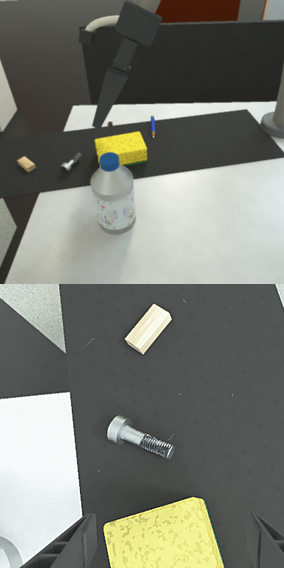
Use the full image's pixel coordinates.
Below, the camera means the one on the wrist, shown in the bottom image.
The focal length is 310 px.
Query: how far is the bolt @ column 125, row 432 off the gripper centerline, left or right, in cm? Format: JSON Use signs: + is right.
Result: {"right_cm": -3.7}
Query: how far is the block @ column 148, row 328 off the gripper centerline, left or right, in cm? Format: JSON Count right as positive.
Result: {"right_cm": -2.0}
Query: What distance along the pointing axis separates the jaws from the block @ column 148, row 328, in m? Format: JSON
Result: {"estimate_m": 0.148}
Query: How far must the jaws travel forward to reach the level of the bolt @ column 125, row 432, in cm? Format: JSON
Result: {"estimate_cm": 10.6}
